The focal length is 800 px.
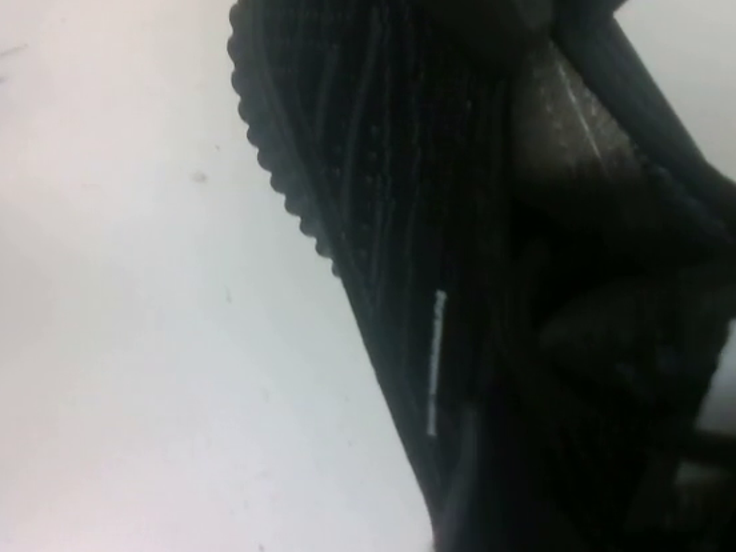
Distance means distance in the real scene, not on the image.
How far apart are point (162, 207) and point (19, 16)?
178 mm

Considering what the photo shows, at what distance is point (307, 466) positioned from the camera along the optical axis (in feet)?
1.318

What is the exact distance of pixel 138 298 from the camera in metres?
0.443

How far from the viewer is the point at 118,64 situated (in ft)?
1.672

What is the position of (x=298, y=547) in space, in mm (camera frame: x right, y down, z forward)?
(-34, 131, 386)

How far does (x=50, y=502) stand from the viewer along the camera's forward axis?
39.8cm

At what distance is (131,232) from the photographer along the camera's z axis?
0.460m

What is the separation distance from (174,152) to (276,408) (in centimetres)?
17.1

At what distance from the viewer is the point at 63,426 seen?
414 millimetres

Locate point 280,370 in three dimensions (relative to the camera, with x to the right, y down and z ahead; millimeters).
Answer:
(-46, 50, 424)

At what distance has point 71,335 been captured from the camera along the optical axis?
1.427 feet

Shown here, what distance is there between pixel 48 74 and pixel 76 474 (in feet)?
0.835

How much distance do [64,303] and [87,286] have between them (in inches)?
0.59

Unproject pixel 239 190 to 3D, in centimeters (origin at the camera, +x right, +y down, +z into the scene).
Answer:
(-7.5, -5.0, 46.9)

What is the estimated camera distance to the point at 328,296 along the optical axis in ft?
1.448

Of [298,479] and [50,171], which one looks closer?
[298,479]

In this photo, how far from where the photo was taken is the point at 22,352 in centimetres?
43.2

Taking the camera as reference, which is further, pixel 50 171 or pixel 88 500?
pixel 50 171

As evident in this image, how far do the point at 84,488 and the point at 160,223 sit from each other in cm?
15.1

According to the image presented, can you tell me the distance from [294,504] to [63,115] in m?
0.277

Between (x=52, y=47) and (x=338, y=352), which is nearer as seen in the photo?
(x=338, y=352)
